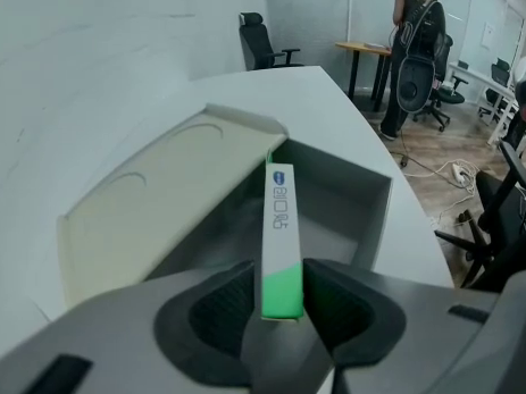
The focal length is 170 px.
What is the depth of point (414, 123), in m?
1.531
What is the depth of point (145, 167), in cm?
13.9
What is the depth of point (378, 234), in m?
0.102
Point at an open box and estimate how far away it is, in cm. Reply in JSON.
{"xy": [369, 192], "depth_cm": 15.2}
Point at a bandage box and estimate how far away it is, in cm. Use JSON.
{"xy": [278, 228], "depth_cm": 10.5}
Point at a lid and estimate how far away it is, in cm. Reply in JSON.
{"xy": [163, 207], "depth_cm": 10.9}
